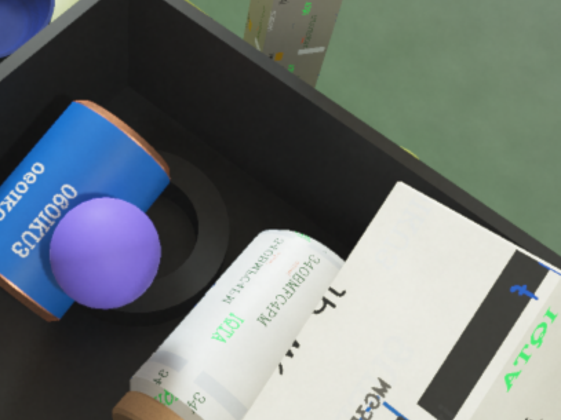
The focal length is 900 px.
the surface at column 483, row 76 distance from lens ... 105.7 centimetres
the jar seen at column 222, row 357 distance from lens ... 46.6 centimetres
farther one between the ball seen at column 105, row 254 and the surface at column 361, row 126 ... the surface at column 361, row 126
the surface at column 40, row 332 depth from viewpoint ... 54.4 centimetres
depth of the surface at column 80, row 280 ... 43.5 centimetres
